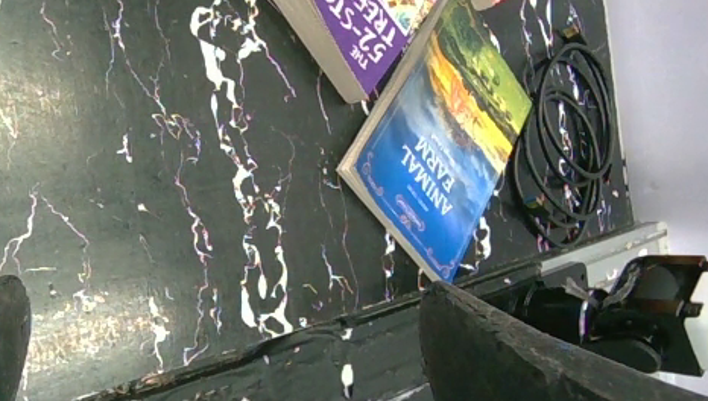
Question: Which one is more distant from the lens: pixel column 424, row 219 or pixel column 322, row 52?
Answer: pixel column 424, row 219

Question: Which one is more distant from the lens: pixel column 145, row 324 or pixel column 328, row 400?
Answer: pixel column 328, row 400

Question: Which one is more distant from the lens: pixel column 269, row 287 or pixel column 72, row 388?
Answer: pixel column 269, row 287

